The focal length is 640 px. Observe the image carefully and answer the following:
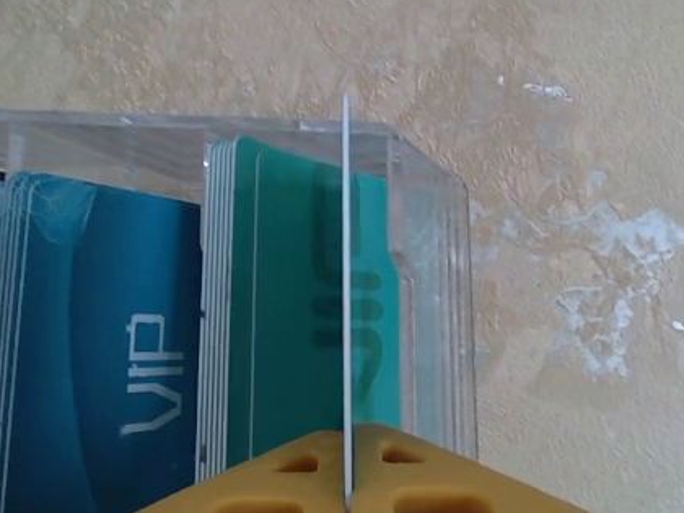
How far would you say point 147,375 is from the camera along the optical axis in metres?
0.11

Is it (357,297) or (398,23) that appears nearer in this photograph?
(357,297)

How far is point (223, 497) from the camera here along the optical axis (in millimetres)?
73

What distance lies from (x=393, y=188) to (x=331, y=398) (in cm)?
4.8

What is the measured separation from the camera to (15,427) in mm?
97

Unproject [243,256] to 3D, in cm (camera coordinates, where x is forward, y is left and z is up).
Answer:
(10.9, 1.7, 0.0)

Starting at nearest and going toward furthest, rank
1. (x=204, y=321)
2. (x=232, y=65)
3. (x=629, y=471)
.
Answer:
(x=204, y=321) < (x=629, y=471) < (x=232, y=65)

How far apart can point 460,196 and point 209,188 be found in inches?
2.79

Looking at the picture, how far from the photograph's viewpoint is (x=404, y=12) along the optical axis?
0.17 meters

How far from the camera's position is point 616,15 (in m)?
0.16

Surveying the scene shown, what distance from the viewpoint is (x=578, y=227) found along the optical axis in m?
0.16

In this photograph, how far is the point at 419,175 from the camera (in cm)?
15.8

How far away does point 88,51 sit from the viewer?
172 millimetres

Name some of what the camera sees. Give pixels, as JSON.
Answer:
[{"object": "thin credit card", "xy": [346, 277]}, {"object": "clear box", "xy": [455, 259]}]

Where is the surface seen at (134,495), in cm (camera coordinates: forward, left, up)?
(10.9, 3.5, -4.0)

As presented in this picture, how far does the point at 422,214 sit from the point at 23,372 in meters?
0.10

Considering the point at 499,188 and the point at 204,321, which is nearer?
the point at 204,321

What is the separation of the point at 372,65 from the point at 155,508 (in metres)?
0.13
